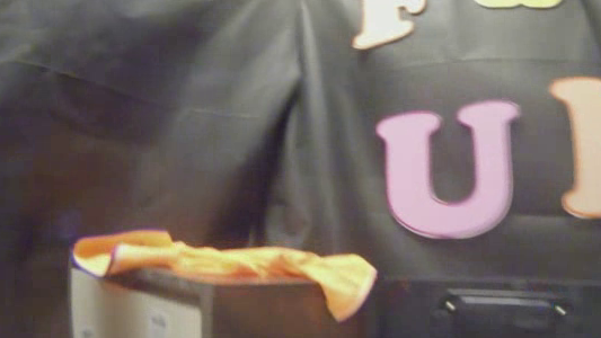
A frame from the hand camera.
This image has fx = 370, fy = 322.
Could you estimate how far the spot at pixel (585, 240) is from the camera?
[A] 527 millimeters [B] 901 millimeters
A
Can you measure the spot at pixel (272, 213) to the spot at pixel (585, 240)?
[A] 2388 millimeters [B] 1119 millimeters [C] 766 millimeters [D] 1635 millimeters
C
Is the spot at pixel (230, 74) nearer than 2400 millimeters to the camera or not?
[A] Yes [B] No
A
